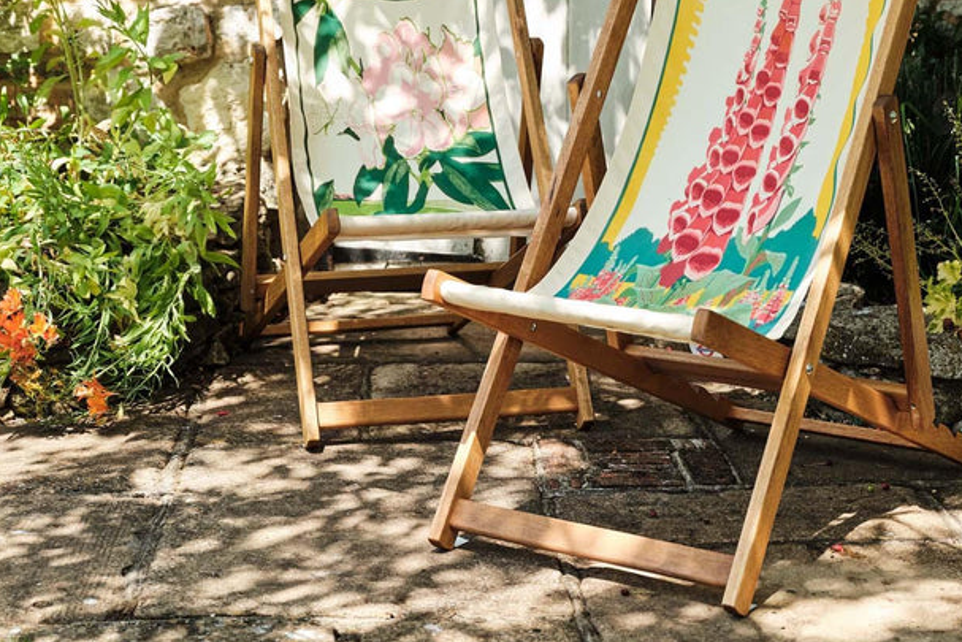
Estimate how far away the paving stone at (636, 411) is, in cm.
330.9
